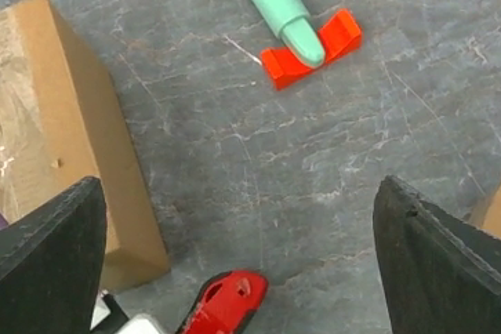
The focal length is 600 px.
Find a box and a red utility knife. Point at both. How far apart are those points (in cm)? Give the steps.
Box: at (22, 112), depth ~ 35.5 cm
Red utility knife: at (229, 297), depth ~ 39.5 cm
Gap across the image ~ 17.3 cm
Depth gap = 39.5 - 35.5 = 4.0 cm
Straight-line distance = sqrt(gap across the image**2 + depth gap**2) = sqrt(17.3**2 + 4.0**2) = 17.8 cm
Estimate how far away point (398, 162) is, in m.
0.437
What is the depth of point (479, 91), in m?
0.447
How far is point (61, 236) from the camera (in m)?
0.111
